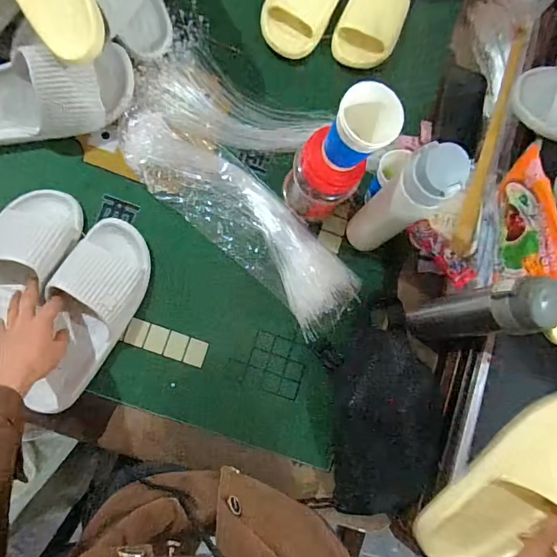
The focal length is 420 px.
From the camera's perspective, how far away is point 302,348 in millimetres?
653

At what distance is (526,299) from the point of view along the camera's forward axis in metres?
0.498

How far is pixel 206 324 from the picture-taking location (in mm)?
638

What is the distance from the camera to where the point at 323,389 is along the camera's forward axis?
64.6 centimetres

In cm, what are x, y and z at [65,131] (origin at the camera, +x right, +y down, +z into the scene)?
(-32.4, -21.8, 63.1)

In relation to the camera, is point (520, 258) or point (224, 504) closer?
point (224, 504)

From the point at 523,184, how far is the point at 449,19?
1.637ft

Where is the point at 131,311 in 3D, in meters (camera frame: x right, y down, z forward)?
(-0.222, 0.052, 0.602)

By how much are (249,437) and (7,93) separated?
0.626 metres

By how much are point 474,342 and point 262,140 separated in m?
0.453

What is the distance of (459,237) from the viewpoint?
0.684 metres

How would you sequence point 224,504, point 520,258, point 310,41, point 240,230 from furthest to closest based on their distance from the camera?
point 310,41
point 240,230
point 520,258
point 224,504

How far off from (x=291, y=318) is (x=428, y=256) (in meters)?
0.225

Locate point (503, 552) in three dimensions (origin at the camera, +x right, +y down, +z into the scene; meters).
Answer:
(0.240, 0.297, 0.448)

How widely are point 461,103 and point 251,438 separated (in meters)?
0.672

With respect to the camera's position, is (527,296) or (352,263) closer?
(527,296)

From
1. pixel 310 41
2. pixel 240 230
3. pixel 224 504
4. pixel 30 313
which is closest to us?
pixel 224 504

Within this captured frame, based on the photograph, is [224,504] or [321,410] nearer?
[224,504]

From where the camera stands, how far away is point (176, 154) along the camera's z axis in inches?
25.53

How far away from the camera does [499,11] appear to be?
2.881ft

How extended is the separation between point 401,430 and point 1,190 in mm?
718

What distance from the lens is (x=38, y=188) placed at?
2.120 ft

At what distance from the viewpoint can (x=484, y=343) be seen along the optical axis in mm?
619
